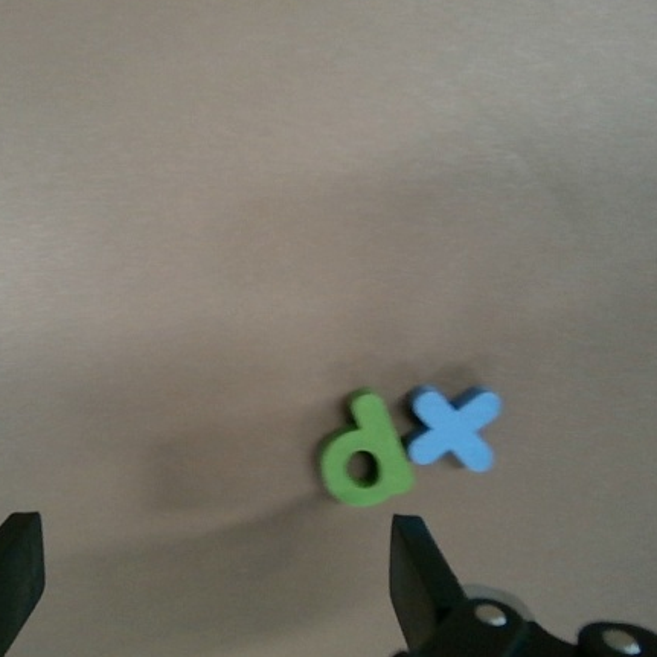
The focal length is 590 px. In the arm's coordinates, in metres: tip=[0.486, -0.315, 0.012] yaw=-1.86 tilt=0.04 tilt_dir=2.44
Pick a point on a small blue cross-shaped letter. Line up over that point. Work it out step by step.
Small blue cross-shaped letter: pixel (453, 424)
Spot straight below the gripper: (221, 517)
Error right in the image ≈ 0.069 m
Error up in the image ≈ 0.032 m
Image right, in the arm's axes = (cos(yaw), sin(yaw)) = (cos(-1.86), sin(-1.86)) = (-0.285, -0.958)
Image up, in the arm's axes = (-sin(yaw), cos(yaw)) = (0.958, -0.285)
Move = error right × image right + error up × image up = 0.069 × (-0.285, -0.958) + 0.032 × (0.958, -0.285) = (0.011, -0.075) m
Target = tip + move = (0.486, -0.315) + (0.011, -0.075) = (0.497, -0.390) m
Distance to move = √(0.011² + (-0.075)²) = 0.076 m
Lined up already (within 0.02 m)? 0.076 ≥ 0.02, so no
